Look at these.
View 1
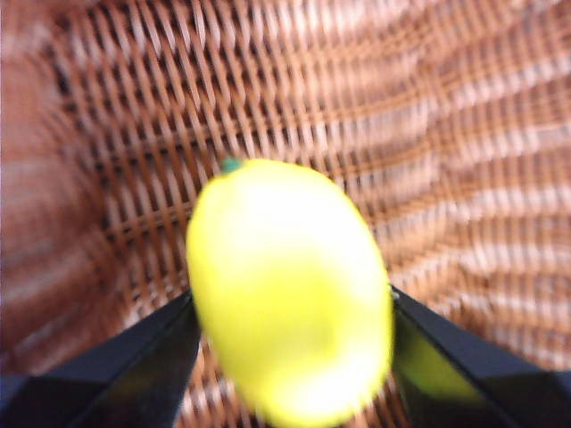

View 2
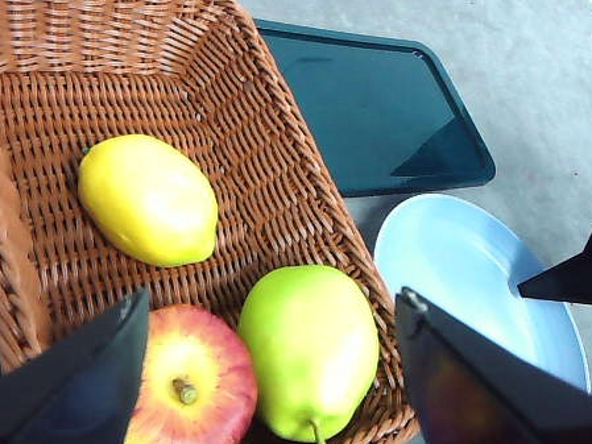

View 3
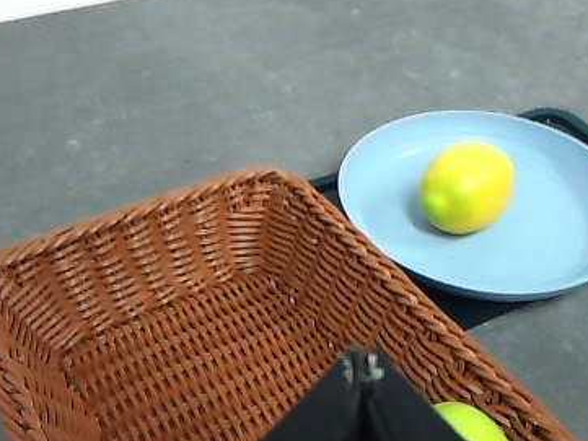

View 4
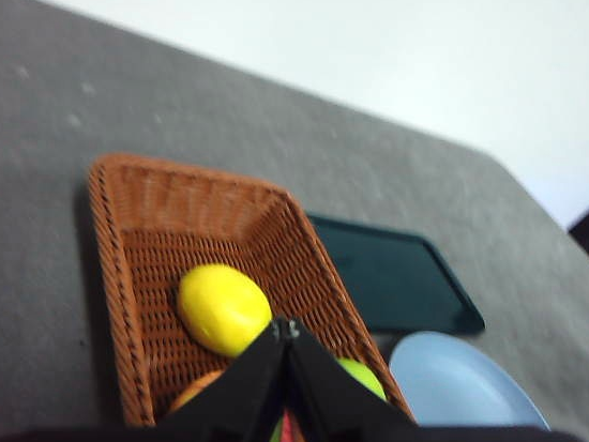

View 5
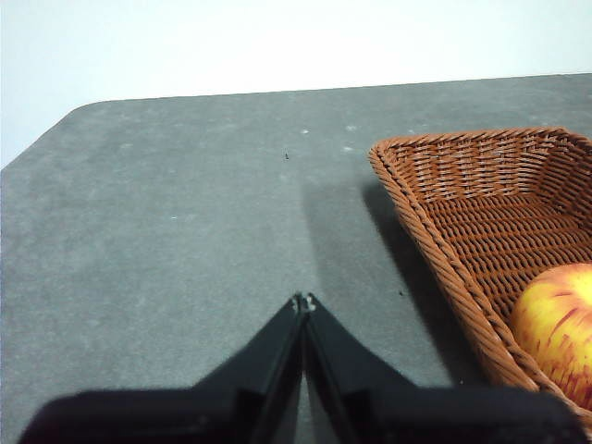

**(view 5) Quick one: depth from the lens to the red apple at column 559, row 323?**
Its depth is about 18.3 centimeters.

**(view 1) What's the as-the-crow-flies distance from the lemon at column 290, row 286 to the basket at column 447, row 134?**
They're about 10.5 centimeters apart.

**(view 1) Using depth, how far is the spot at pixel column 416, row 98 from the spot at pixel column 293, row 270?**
Approximately 10.4 centimeters.

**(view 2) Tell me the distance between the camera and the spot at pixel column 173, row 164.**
Estimated at 29.8 centimeters.

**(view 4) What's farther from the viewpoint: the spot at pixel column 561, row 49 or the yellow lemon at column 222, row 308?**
It would be the spot at pixel column 561, row 49.

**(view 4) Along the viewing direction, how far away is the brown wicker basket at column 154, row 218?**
That's 41.5 centimeters.

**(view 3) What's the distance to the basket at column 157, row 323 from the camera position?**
42.6 centimeters from the camera.

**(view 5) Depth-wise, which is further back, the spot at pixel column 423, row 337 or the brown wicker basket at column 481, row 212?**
Looks like the brown wicker basket at column 481, row 212.

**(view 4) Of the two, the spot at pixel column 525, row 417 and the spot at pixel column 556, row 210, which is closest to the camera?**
The spot at pixel column 525, row 417 is closer to the camera.

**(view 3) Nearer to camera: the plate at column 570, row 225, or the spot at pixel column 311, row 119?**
The plate at column 570, row 225, by the look of it.

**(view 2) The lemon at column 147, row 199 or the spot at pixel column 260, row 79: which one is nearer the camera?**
The lemon at column 147, row 199, by the look of it.

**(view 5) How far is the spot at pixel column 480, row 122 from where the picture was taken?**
Depth: 57.9 centimeters.

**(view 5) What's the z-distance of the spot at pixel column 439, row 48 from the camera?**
About 72.8 centimeters from the camera.

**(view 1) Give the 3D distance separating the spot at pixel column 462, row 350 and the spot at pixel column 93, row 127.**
They're about 12.9 centimeters apart.

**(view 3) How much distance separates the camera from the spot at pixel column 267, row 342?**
Around 41.6 centimeters.

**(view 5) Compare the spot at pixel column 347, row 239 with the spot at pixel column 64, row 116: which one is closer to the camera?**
The spot at pixel column 347, row 239 is in front.

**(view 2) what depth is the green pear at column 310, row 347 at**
26.6 centimeters, roughly.

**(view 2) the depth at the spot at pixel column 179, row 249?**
That's 29.2 centimeters.

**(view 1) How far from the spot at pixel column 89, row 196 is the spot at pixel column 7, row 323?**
Looks like 5.0 centimeters.

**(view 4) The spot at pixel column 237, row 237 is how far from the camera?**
I'd say 46.4 centimeters.

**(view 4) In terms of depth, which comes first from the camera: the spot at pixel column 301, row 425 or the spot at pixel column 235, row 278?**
The spot at pixel column 301, row 425, it seems.

